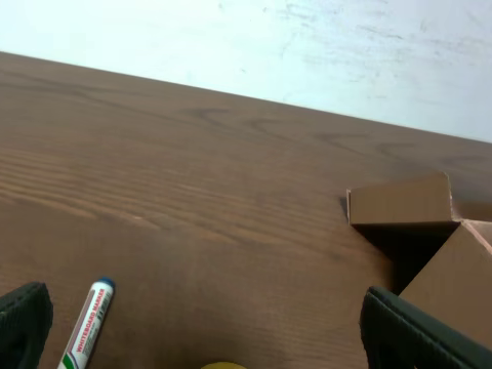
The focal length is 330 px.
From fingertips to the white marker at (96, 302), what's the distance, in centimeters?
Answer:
16.0 centimeters
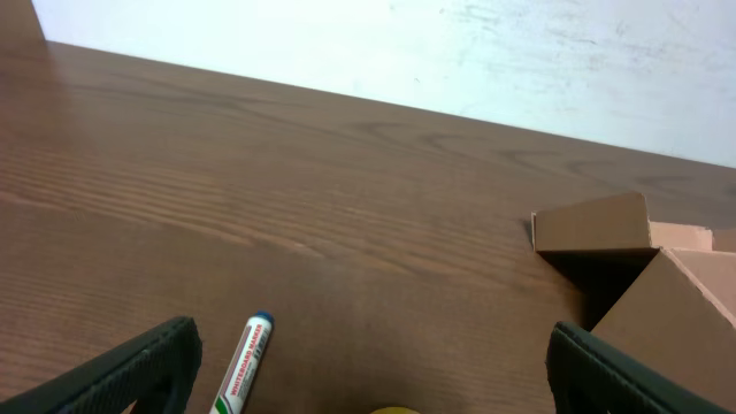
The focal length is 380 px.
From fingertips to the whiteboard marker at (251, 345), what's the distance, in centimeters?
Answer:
15.9 centimeters
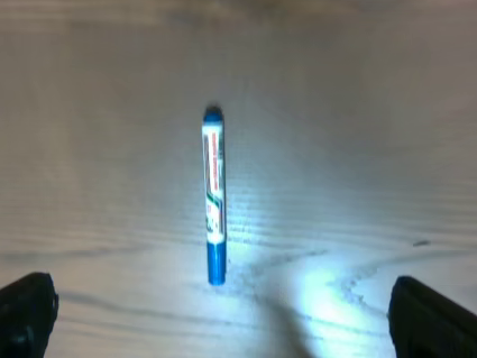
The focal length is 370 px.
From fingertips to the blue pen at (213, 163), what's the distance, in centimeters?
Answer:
18.6 centimeters
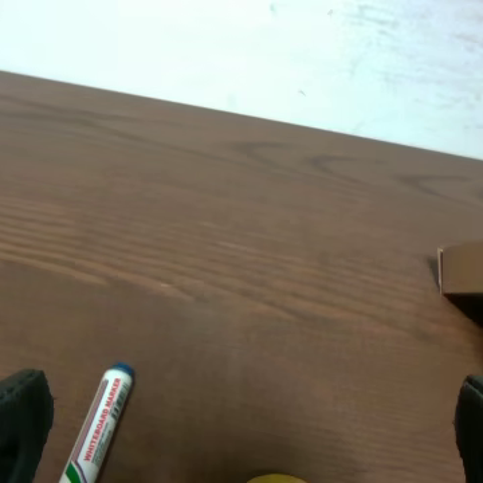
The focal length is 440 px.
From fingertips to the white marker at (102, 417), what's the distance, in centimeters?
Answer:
15.6 centimeters
